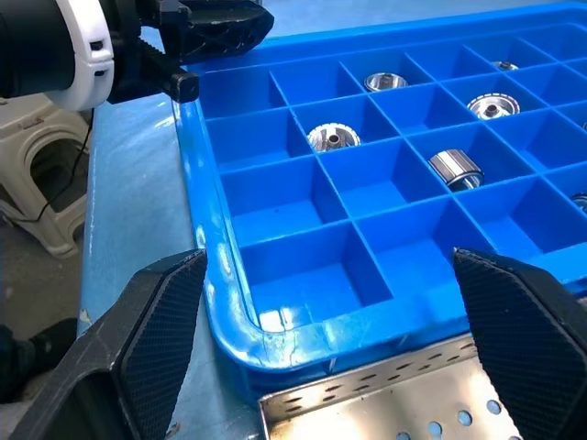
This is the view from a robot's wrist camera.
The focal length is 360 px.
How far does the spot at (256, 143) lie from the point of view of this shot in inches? 9.8
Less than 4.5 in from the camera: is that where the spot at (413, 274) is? Nope.
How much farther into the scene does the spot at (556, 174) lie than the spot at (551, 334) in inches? 5.5
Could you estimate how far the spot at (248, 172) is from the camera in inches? 8.1
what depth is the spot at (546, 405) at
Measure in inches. 2.6
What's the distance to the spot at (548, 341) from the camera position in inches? 2.6
